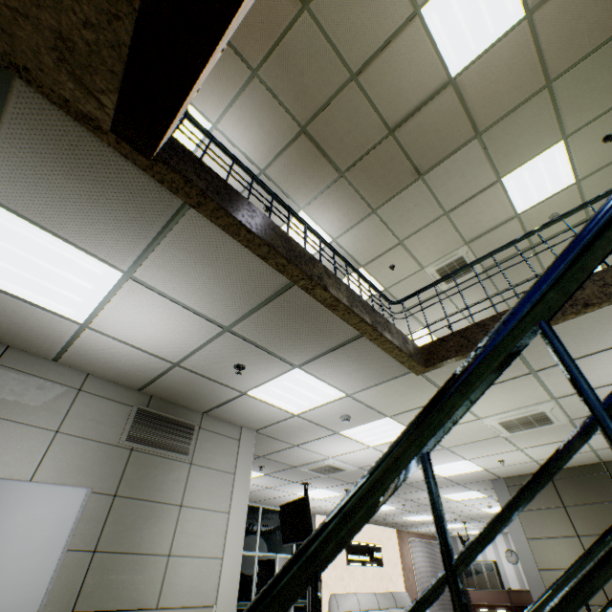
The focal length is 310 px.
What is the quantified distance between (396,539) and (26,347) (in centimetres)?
1688

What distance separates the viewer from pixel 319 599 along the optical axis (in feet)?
1.99

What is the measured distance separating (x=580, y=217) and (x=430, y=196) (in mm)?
3131

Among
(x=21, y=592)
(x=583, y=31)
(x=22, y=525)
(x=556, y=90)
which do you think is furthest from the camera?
(x=556, y=90)

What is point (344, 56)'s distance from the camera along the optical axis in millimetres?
4223

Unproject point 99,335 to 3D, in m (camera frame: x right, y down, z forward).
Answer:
(-2.13, 0.30, 3.17)

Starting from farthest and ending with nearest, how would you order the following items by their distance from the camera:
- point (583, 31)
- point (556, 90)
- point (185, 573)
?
point (556, 90)
point (583, 31)
point (185, 573)

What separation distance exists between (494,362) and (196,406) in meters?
4.56

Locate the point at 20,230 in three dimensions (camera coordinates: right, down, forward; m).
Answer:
(-2.08, -0.55, 2.22)

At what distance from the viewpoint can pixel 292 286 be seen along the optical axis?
2.64m

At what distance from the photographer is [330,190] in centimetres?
567

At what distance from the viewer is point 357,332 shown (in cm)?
311

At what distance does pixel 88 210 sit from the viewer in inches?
82.7

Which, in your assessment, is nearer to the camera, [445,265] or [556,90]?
[556,90]

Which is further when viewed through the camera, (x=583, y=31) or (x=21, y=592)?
(x=583, y=31)

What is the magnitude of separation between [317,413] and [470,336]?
2.45 metres

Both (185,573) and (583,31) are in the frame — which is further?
(583,31)

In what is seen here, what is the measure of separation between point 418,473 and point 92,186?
807 cm

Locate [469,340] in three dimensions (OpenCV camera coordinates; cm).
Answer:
(174, 37, 326)

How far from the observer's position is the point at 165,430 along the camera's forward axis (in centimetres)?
411

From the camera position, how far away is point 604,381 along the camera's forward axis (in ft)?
12.6

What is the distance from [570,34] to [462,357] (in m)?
4.57

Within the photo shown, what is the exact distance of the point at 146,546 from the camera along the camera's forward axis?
342cm
